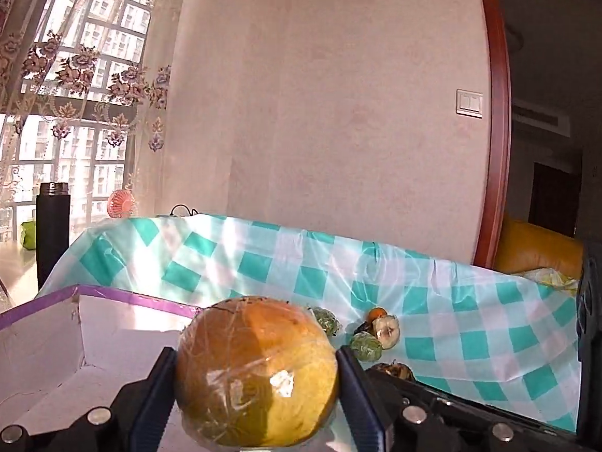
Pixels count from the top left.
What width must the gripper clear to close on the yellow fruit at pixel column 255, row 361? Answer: 5.3 cm
